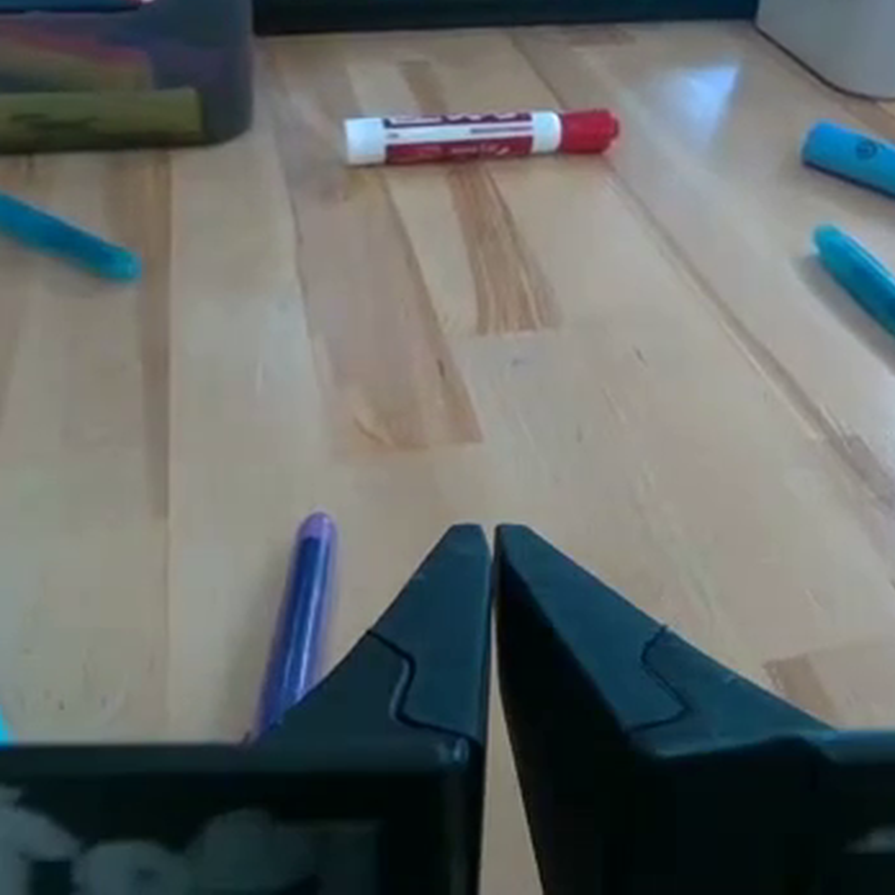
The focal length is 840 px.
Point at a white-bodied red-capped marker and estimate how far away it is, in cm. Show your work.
Position in the image: (397, 140)
Opposite edges: (345, 142), (618, 131)
Apparent size = √((618 − 345)² + (142 − 131)²) = 273 px
Actual size ≈ 11.9 cm
Distance = focal length × actual size / apparent size = 840 × 11.9 / 273 = 36.6 cm
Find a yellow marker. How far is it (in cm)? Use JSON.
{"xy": [37, 122], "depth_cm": 34.1}
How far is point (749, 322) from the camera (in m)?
0.285
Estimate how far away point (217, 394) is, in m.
0.250
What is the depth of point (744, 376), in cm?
26.5
